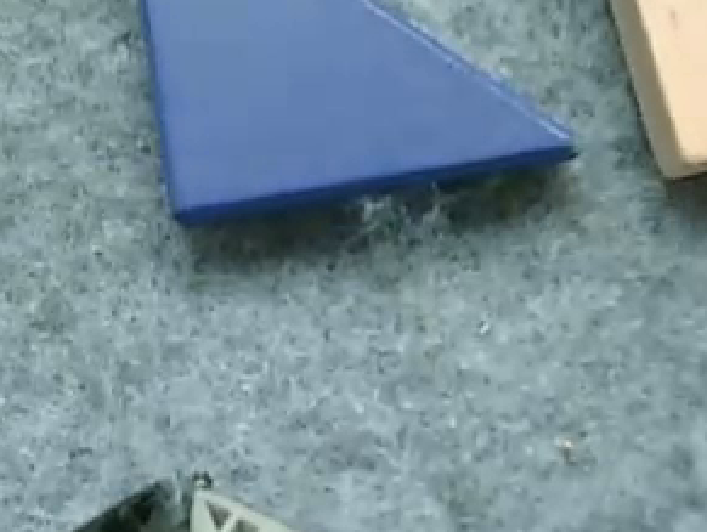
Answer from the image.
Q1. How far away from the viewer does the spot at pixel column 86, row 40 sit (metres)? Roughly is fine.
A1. 0.14 metres

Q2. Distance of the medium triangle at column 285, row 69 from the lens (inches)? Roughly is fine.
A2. 5 inches

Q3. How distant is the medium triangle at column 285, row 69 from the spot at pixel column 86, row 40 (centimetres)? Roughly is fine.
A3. 3 centimetres

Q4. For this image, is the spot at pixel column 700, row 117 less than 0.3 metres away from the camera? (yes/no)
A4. yes

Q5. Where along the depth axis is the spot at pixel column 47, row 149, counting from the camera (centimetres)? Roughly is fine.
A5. 14 centimetres

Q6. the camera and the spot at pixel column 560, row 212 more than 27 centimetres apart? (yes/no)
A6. no

